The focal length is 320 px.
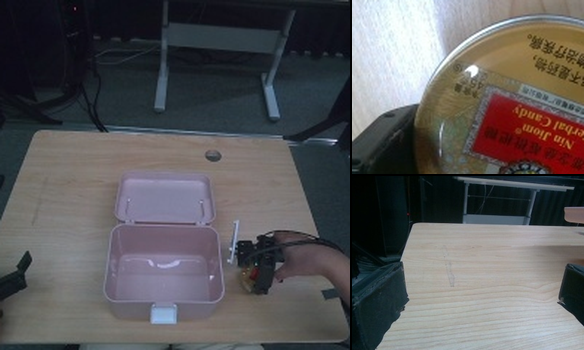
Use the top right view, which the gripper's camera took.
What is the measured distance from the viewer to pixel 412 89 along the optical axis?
13.4cm

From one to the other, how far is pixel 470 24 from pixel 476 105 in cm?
5.0

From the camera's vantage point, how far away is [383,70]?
0.133m

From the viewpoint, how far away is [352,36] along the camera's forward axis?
5.10 inches

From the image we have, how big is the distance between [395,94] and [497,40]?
0.238 feet

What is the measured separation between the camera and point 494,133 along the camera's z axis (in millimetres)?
80

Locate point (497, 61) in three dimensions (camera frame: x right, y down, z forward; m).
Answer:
(0.007, -0.006, 0.075)

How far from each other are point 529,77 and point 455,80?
0.058 ft

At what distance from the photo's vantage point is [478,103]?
78mm

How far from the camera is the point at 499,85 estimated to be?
0.076 meters

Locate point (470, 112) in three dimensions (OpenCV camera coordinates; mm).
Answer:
(1, 6, 79)

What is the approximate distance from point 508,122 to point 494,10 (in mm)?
53

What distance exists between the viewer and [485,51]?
7.5 centimetres

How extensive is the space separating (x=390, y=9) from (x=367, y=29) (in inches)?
0.47

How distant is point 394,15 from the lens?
4.89 inches

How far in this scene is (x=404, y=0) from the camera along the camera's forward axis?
122 millimetres

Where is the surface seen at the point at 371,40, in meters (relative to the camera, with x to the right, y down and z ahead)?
(-0.036, -0.017, 0.129)
